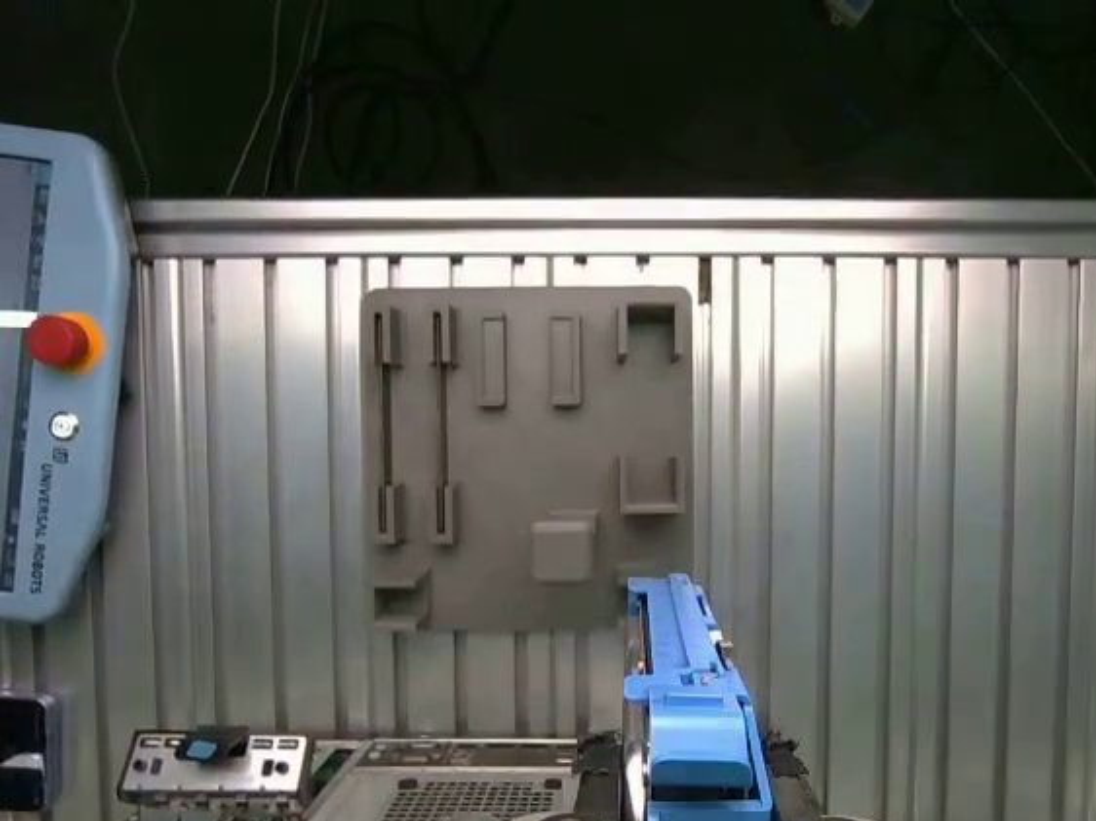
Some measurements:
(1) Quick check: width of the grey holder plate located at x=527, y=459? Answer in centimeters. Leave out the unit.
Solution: 21
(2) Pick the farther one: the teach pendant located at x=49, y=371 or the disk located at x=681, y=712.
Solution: teach pendant
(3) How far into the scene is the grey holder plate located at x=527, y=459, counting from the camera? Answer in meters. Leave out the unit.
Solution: 0.49
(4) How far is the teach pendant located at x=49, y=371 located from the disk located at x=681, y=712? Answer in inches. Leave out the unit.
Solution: 19
